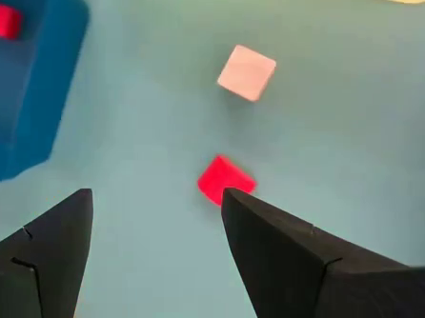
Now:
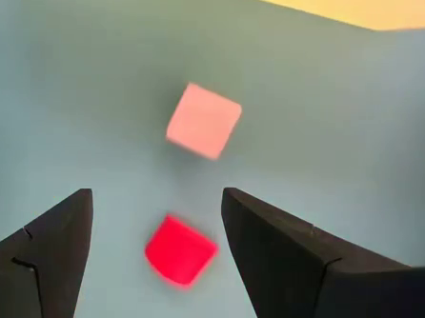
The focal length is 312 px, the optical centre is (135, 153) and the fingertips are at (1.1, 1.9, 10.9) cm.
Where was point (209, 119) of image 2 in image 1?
[250, 71]
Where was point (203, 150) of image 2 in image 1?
[245, 95]
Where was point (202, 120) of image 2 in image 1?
[245, 72]
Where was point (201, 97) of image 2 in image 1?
[245, 56]
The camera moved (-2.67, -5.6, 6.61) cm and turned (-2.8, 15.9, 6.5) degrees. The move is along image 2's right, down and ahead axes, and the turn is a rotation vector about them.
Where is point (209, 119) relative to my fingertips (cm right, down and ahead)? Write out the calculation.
Match in image 1: (250, 71)
Lens distortion: small
With the camera's turn undone = (250, 71) rotated by (2.8, -15.9, -6.5) degrees = (150, 52)
Parallax in y = 52 − 119 = -67 px
Pixels from centre = 52 − 153 = -101 px
Depth = (focal length × move down − pixels from centre × move ahead) ÷ parallax = (312 × (-5.6) − (-101) × 6.61) ÷ (-67) = (-1747.2 − (-667.61)) ÷ (-67) = -1079.59 ÷ (-67) = 16.1 cm
Right of the camera = (x − centre x) × depth ÷ focal length = (209 − 135) × 16.1 ÷ 312 = 3.8 cm
Down from the camera = (y − centre y) × depth ÷ focal length = (119 − 153) × 16.1 ÷ 312 = -1.8 cm
Offset = (right, down, depth) − fingertips = (3.8, -1.8, 16.1) − (1.1, 1.9, 10.9) = (2.7, -3.7, 5.2) cm
Between the fingers? no
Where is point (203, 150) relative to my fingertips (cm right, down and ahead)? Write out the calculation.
Match in image 1: (245, 95)
Lens distortion: small
With the camera's turn undone = (245, 95) rotated by (2.8, -15.9, -6.5) degrees = (147, 76)
Parallax in y = 76 − 150 = -74 px
Pixels from centre = 76 − 153 = -77 px
Depth = (focal length × move down − pixels from centre × move ahead) ÷ parallax = (312 × (-5.6) − (-77) × 6.61) ÷ (-74) = (-1747.2 − (-508.97)) ÷ (-74) = -1238.23 ÷ (-74) = 16.7 cm
Right of the camera = (x − centre x) × depth ÷ focal length = (203 − 135) × 16.7 ÷ 312 = 3.6 cm
Down from the camera = (y − centre y) × depth ÷ focal length = (150 − 153) × 16.7 ÷ 312 = -0.2 cm
Offset = (right, down, depth) − fingertips = (3.6, -0.2, 16.7) − (1.1, 1.9, 10.9) = (2.5, -2.1, 5.8) cm
Between the fingers? no
